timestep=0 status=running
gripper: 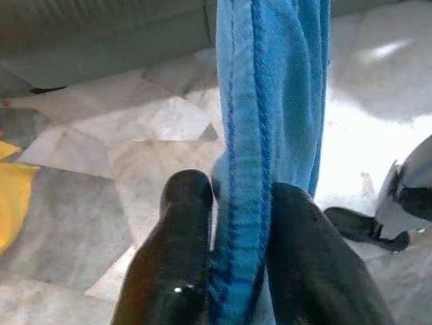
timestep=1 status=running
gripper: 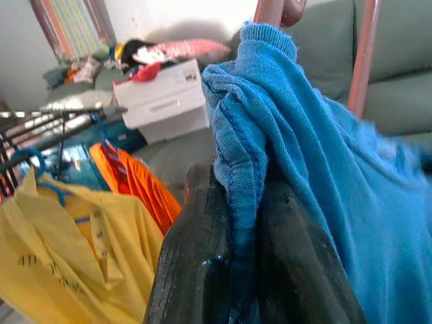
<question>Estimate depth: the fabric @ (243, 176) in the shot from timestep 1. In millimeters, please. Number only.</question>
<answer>68</answer>
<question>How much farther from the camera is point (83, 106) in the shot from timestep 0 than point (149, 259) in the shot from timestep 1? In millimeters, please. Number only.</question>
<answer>271</answer>
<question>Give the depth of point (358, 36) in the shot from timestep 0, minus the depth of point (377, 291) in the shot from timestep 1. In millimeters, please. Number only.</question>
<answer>830</answer>
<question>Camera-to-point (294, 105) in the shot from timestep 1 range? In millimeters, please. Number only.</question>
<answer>83</answer>
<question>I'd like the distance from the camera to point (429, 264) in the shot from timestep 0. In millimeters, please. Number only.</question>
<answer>697</answer>
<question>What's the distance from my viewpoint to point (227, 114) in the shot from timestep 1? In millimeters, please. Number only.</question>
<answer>73</answer>
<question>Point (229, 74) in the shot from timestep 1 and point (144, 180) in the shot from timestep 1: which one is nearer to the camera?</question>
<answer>point (229, 74) in the shot from timestep 1</answer>
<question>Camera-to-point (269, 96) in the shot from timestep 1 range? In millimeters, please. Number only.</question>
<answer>80</answer>
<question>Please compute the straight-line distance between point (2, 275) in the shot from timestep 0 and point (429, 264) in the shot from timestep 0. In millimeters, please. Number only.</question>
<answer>1016</answer>
